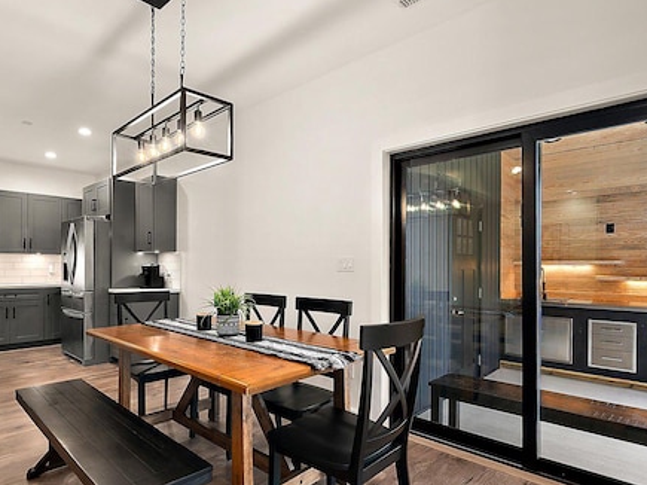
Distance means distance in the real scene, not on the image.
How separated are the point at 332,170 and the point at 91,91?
2465 mm

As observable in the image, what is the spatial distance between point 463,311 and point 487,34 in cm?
187

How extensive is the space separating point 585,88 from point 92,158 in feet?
20.3

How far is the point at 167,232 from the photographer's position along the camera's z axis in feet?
17.9

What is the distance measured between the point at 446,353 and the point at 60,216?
21.0 feet

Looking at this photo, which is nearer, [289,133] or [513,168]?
[513,168]

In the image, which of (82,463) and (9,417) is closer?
(82,463)

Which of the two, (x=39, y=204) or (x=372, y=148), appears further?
(x=39, y=204)

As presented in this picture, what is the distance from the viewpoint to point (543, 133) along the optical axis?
107 inches

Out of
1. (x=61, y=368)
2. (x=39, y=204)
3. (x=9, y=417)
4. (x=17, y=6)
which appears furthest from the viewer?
(x=39, y=204)

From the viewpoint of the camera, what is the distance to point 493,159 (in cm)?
309

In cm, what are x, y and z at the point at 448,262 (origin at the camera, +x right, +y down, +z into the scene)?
(91, 16, 326)

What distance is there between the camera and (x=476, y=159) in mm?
3153

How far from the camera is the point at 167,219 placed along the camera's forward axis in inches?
215

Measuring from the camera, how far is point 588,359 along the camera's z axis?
3675mm

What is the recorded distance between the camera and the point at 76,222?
17.2ft

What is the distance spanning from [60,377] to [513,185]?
4831mm

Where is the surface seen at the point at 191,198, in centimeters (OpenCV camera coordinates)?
(-171, -55, 527)

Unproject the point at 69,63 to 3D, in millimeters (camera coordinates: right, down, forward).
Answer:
(-2114, -1481, 3352)

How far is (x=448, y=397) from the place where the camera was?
320 centimetres

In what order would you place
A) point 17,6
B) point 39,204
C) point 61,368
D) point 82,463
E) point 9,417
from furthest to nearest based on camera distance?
1. point 39,204
2. point 61,368
3. point 9,417
4. point 17,6
5. point 82,463

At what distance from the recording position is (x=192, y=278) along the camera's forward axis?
5174 millimetres

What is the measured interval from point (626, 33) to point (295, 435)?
104 inches
